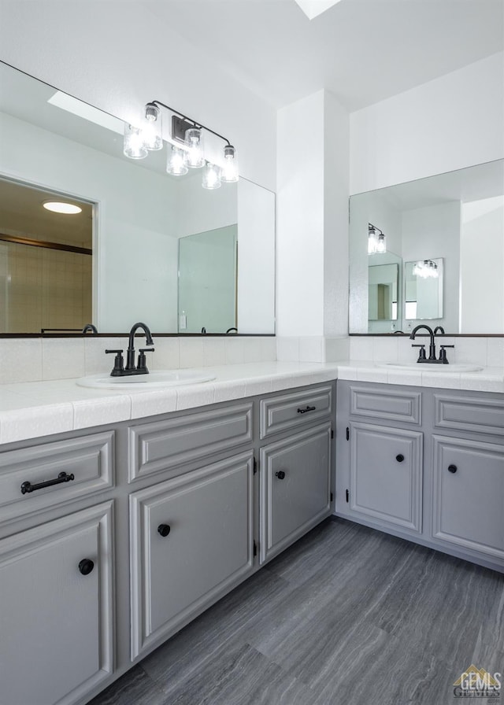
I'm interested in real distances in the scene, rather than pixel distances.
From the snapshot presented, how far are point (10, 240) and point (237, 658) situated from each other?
160 centimetres

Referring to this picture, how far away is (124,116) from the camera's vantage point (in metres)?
1.67

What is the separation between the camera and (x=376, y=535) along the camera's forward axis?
6.55 ft

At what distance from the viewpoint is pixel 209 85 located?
6.77ft

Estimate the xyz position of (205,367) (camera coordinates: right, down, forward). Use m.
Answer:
(-0.25, 0.08, 2.05)

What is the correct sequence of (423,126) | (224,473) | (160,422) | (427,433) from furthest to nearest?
(423,126) → (427,433) → (224,473) → (160,422)

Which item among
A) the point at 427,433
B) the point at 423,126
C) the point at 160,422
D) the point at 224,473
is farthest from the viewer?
the point at 423,126

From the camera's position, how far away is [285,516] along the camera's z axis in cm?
171

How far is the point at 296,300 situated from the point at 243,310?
14.2 inches

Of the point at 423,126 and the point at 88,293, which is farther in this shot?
the point at 423,126

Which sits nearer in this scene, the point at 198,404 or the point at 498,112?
the point at 198,404

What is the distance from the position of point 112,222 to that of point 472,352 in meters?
1.96

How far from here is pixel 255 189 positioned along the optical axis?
2391mm

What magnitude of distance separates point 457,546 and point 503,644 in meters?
0.44

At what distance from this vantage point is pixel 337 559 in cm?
179

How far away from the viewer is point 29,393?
114cm

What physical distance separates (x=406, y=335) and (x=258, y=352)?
0.92 meters

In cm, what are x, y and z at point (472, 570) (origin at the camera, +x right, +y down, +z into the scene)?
(97, 96, 170)

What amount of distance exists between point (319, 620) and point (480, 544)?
79 cm

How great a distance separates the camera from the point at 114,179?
5.44ft

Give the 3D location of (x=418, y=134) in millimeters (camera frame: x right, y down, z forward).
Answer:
(994, -1304, 2303)

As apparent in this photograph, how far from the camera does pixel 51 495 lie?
923mm

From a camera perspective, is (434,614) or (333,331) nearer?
(434,614)
